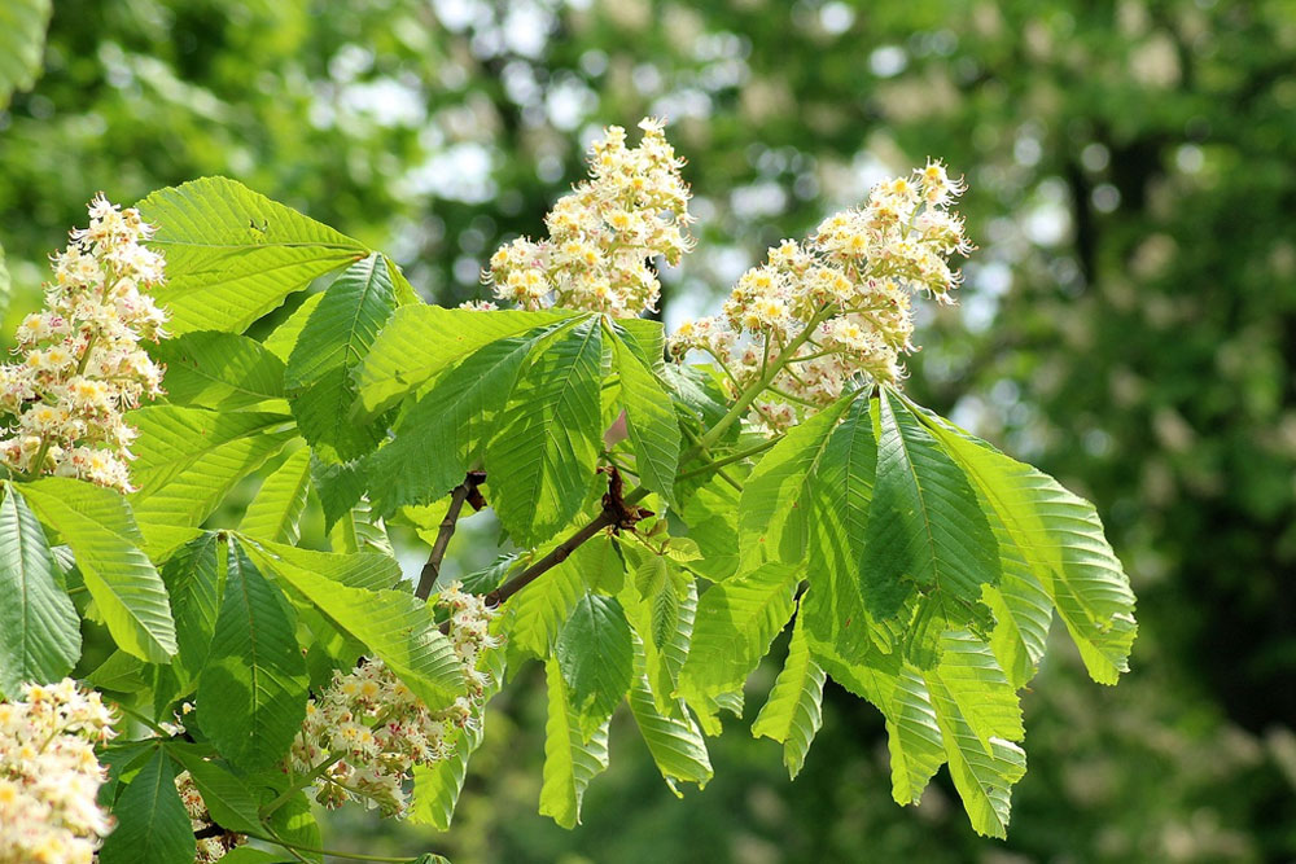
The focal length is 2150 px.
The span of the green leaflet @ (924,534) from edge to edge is 6.8cm.
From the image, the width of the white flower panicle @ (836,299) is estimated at 10.8cm.
